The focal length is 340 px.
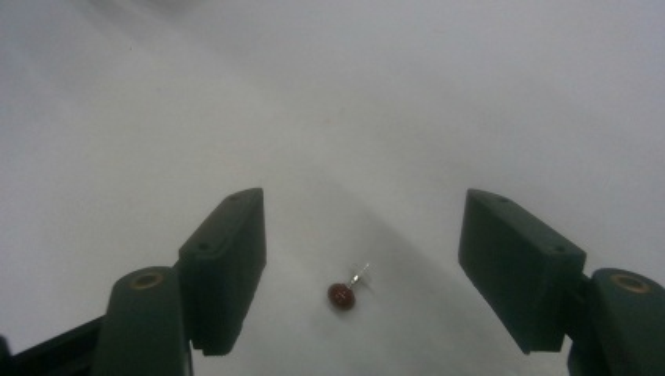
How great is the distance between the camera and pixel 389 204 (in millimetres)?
145

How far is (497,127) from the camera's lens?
0.504 ft

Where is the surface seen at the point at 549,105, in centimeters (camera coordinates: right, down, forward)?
(10.0, -3.8, 15.6)

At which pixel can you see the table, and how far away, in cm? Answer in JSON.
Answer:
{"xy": [392, 118], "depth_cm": 16.0}

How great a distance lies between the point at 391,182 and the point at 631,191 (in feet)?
0.32

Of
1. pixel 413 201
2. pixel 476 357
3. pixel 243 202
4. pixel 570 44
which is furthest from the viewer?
pixel 570 44

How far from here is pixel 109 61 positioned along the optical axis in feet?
0.61

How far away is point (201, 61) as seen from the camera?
182mm

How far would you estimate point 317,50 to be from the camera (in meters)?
0.18

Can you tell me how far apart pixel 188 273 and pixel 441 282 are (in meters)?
0.10

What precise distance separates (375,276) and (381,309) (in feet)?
0.04

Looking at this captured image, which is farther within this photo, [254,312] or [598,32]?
[598,32]

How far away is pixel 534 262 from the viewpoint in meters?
0.07

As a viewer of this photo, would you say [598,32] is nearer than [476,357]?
No

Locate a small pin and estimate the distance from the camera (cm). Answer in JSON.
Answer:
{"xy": [341, 295], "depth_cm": 12.8}

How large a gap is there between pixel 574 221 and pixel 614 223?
15 mm

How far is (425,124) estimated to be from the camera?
0.517ft

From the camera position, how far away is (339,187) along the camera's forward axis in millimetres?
149

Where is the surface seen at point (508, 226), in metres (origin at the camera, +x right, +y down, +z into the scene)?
(0.040, 0.009, 0.077)
